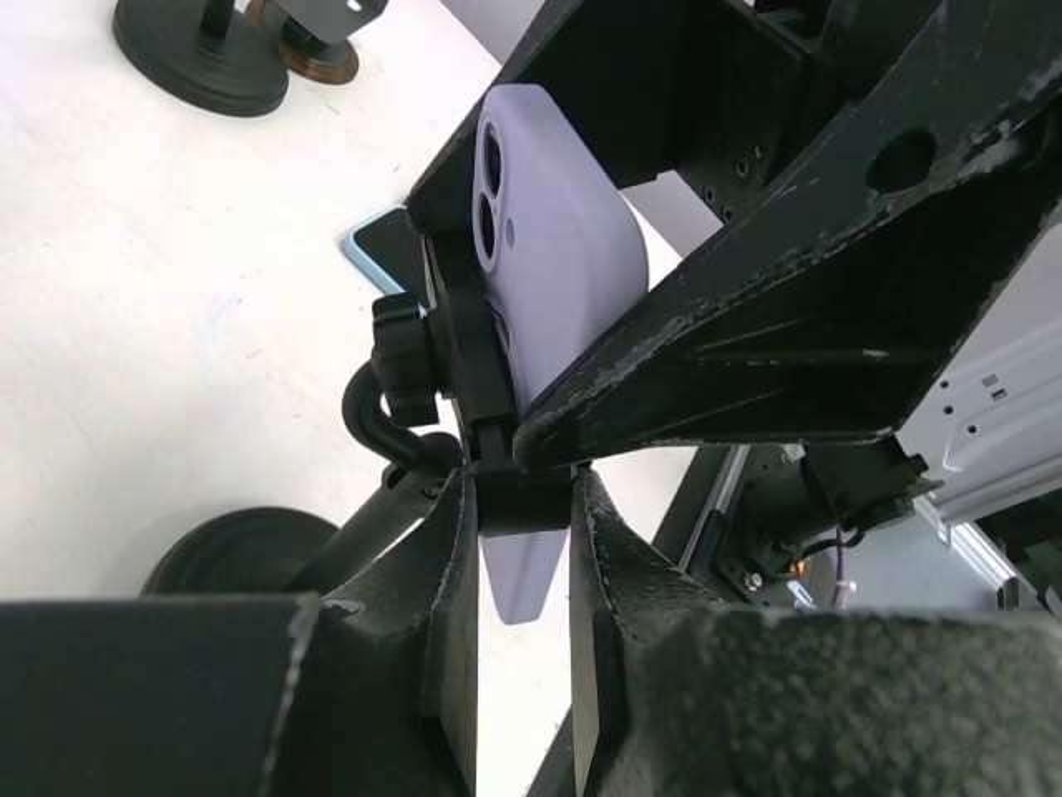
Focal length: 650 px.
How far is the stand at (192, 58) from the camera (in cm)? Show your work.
Physical span: about 10.5 cm
Endpoints: (128, 58), (279, 58)
Span in pixels = 279 - 128 = 151 px
Depth = focal length * physical span / span in pixels = 650 * 10.5 / 151 = 45.2 cm
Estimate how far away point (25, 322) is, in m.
0.301
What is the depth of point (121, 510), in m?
0.286
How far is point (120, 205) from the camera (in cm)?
36.0
